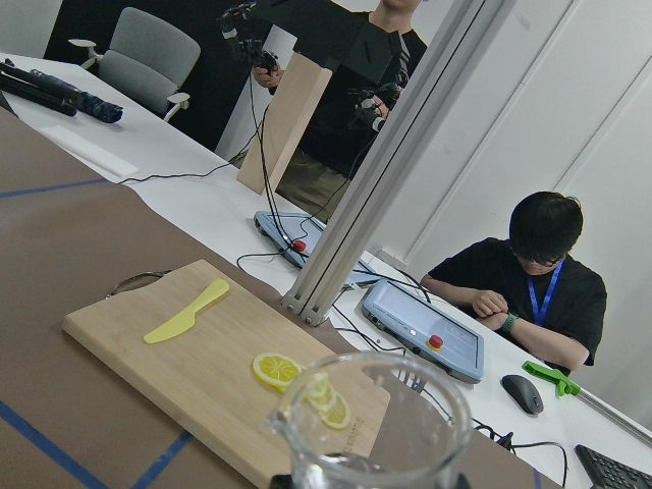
[request] Where along the depth axis is the spot at <162, 163>, counting from the camera? A rough figure will do. Spell it out.
[reply] one hundred twenty-two centimetres
[request] What's the depth to the spot at <578, 273>? A rough figure will do. Spell it out.
[reply] one hundred fifty-two centimetres
[request] Tell me how far into the scene the spot at <79, 410> sits, measured from the camera. A rough figure will do. Spell it out.
[reply] forty-one centimetres
[request] Please tell me the depth of the spot at <510, 373> as seen from the camera. A rough figure will do. Spell it out.
[reply] one hundred fifteen centimetres
[request] Can you tell if the spot at <114, 220> is closer to the camera than the spot at <41, 83>? Yes or no?
[reply] yes
[request] Depth to the spot at <66, 238>, please. A rough figure will do. Spell it out.
[reply] sixty centimetres
